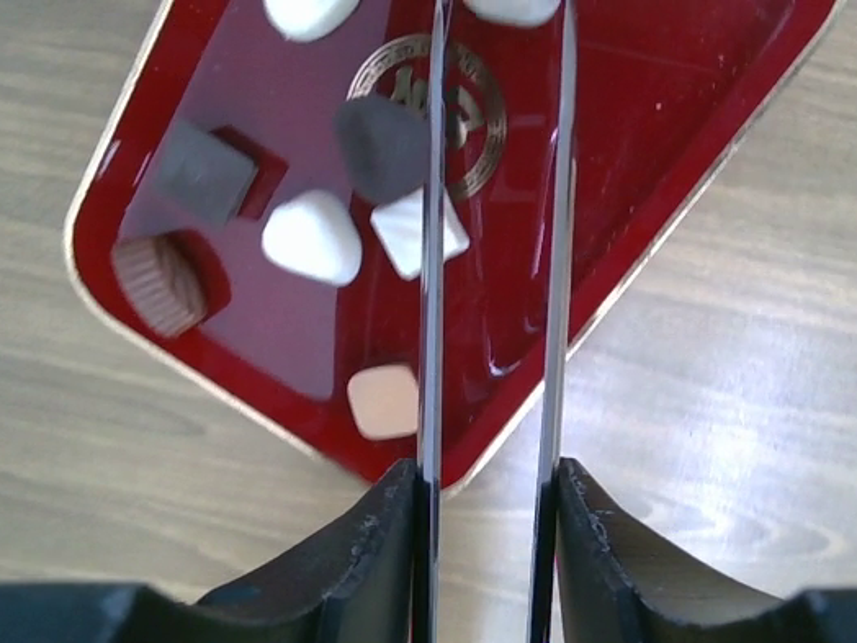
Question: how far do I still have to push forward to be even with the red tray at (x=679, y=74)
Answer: Projected onto the approach axis, the distance from the fingertips to the red tray at (x=679, y=74) comes to 13.4 centimetres.

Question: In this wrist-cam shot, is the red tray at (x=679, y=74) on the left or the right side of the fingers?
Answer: To grasp the red tray at (x=679, y=74), the jaws have to slide right.

